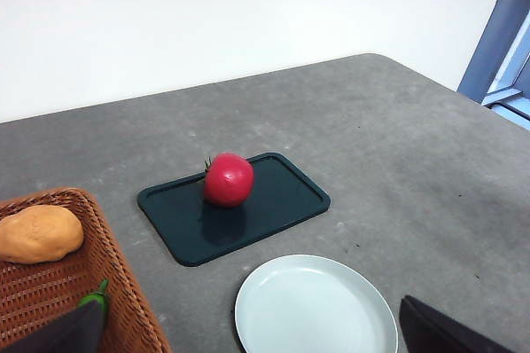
Input: How far is the pale grey plate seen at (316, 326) from the fingertips, broken down into sideways, up-down and forward-back? Roughly is fine.
Output: Right: 0.07m / down: 0.22m / forward: 0.29m
Input: What would it take, sideways and vertically, for the arm to point at the wicker basket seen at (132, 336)? Roughly is fine.
Output: Left: 0.12m / down: 0.18m
Input: What's the straight-line gap from fingertip to the orange-yellow round fruit? Roughly is fine.
Output: Approx. 0.39m
